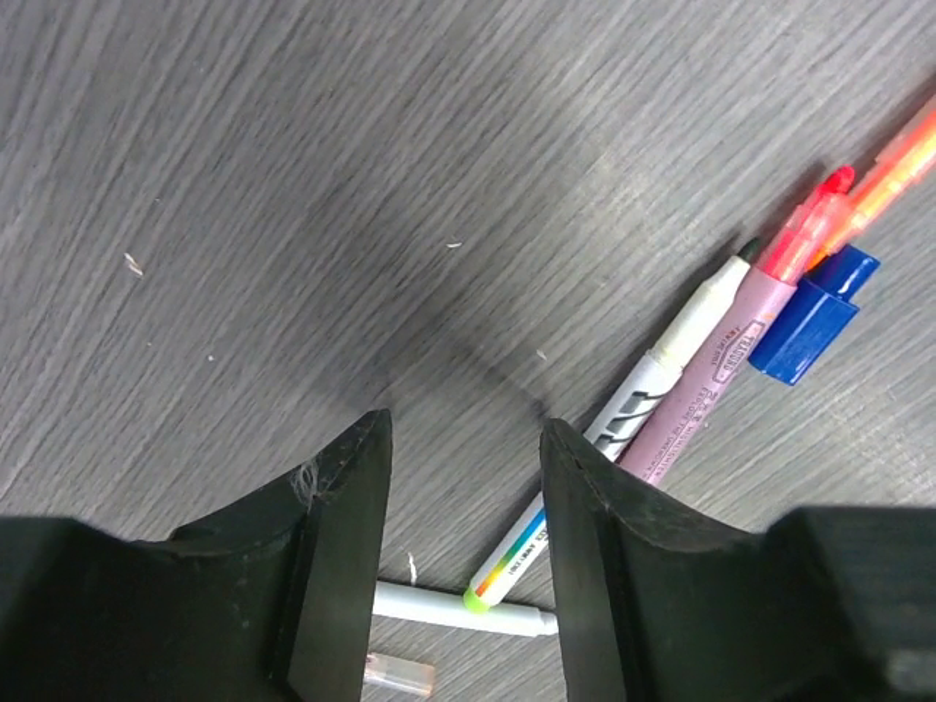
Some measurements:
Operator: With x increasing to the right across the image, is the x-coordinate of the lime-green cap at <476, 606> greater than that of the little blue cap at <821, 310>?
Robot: no
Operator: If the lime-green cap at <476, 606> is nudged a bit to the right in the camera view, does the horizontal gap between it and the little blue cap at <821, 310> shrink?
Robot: yes
